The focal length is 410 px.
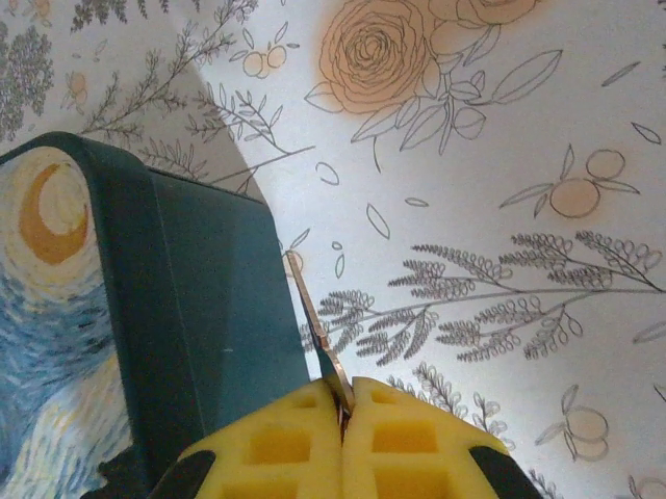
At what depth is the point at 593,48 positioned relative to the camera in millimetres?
107

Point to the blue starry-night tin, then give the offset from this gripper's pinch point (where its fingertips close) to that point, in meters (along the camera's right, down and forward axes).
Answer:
(199, 301), offset (-0.032, -0.024, 0.000)

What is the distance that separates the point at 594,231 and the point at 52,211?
0.13 meters

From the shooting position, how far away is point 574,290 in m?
0.11

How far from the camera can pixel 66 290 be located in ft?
0.26

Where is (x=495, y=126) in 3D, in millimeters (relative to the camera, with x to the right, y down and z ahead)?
(46, -36, 117)

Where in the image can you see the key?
[317,331]

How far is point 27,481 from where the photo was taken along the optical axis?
0.267 ft

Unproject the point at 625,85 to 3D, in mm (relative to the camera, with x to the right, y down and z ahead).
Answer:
(75, -42, 104)

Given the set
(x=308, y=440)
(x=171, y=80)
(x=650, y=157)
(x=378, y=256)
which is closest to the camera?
(x=308, y=440)

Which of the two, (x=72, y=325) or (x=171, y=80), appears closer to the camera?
(x=72, y=325)

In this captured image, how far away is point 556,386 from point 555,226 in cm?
4.4

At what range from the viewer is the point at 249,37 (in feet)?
0.51

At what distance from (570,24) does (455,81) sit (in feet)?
0.11

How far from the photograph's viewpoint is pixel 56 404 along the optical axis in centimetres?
8.0

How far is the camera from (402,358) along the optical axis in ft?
0.42

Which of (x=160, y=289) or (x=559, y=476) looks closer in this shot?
(x=160, y=289)

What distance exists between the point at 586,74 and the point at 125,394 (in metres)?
0.13

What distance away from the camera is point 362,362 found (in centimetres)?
13.3
